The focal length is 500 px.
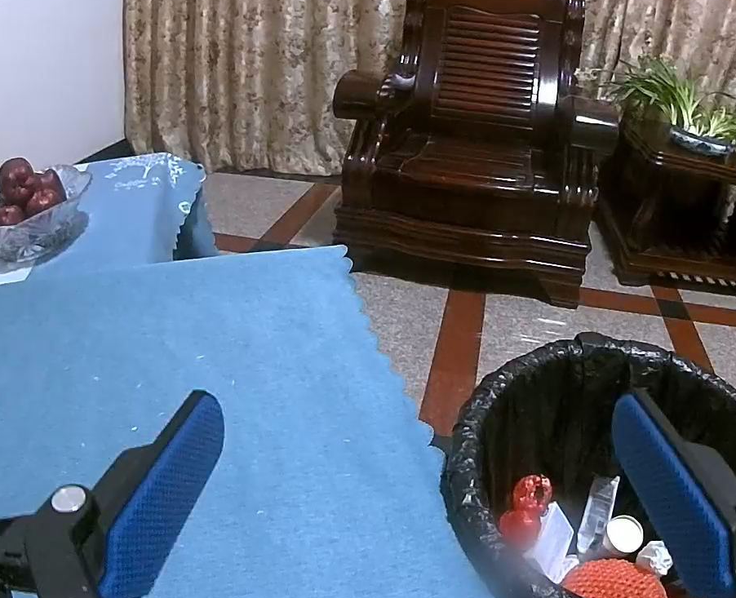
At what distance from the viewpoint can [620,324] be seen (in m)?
1.412

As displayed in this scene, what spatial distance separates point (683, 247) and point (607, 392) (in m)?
1.447

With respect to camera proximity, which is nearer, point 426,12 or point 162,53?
point 426,12

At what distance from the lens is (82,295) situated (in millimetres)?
605

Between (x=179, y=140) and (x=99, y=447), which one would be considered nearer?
(x=99, y=447)

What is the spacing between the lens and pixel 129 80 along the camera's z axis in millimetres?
2324

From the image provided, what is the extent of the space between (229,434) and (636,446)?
41.0cm

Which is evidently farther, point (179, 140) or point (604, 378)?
point (179, 140)

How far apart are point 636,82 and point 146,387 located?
183.7 cm

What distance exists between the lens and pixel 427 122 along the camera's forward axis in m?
1.856

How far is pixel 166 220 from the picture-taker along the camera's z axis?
92.7 cm

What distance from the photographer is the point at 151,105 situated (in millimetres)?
2385

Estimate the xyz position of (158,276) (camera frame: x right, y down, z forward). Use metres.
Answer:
(-0.283, -0.026, 0.637)

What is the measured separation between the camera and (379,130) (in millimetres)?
1480

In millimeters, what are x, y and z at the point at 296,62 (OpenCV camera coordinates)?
(-353, -1090, 2143)

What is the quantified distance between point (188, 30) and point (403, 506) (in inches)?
98.13

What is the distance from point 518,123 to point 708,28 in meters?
0.989

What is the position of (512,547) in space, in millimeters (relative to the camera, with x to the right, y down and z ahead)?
(100, 182, 322)

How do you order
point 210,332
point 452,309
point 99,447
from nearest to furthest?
point 99,447 < point 210,332 < point 452,309

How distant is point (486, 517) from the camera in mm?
342

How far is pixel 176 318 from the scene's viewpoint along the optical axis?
22.92 inches

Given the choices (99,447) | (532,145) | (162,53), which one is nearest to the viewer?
(99,447)

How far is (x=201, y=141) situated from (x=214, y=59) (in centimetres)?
41.8
